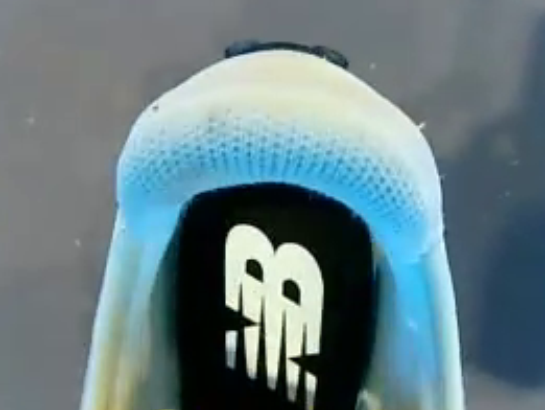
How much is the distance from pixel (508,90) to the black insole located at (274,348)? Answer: Around 14.7 cm.
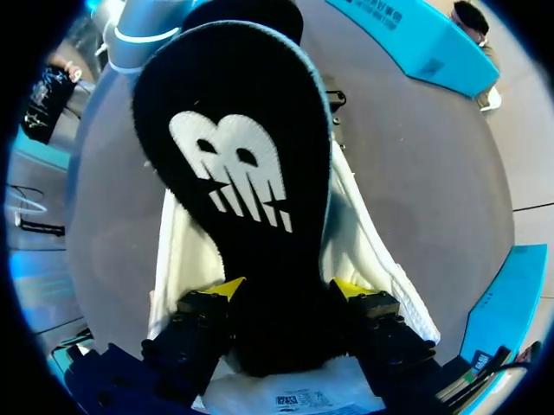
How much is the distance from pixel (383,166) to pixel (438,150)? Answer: Around 11.2 cm.
